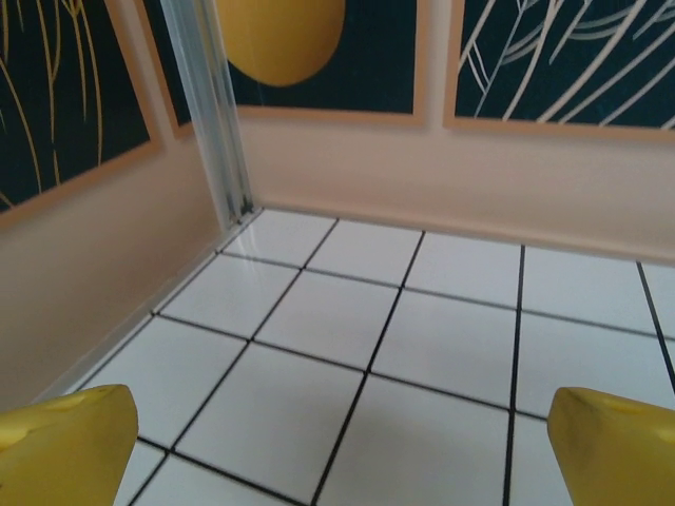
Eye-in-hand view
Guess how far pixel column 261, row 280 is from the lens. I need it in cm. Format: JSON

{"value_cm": 40.4}

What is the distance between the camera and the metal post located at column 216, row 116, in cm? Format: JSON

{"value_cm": 49.8}

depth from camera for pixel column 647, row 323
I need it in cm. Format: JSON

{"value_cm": 32.3}

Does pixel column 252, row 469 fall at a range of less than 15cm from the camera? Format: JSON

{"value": false}

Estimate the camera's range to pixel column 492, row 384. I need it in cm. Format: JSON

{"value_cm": 28.9}

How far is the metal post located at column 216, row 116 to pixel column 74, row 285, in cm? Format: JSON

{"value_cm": 24.8}

